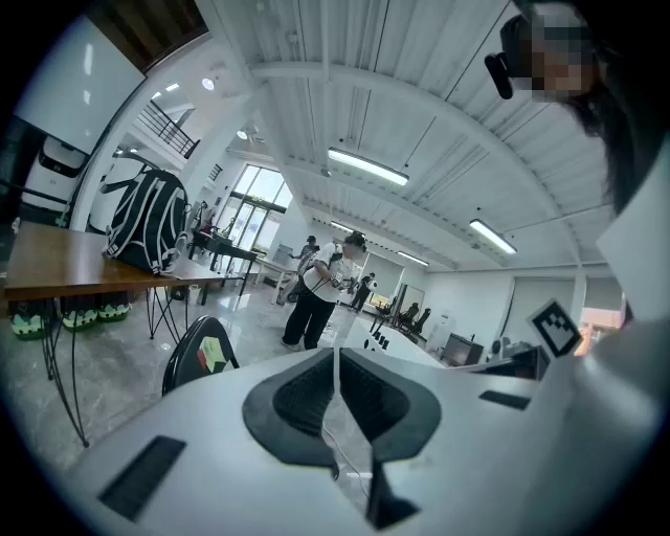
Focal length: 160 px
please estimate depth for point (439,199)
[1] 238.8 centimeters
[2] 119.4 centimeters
1
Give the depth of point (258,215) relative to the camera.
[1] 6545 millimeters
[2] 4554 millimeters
2
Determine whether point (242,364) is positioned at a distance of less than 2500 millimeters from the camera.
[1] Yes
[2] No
1
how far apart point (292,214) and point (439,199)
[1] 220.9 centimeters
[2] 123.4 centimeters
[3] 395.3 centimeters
3
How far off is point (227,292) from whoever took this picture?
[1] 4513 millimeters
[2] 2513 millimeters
2
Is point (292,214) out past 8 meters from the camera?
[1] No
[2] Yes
1
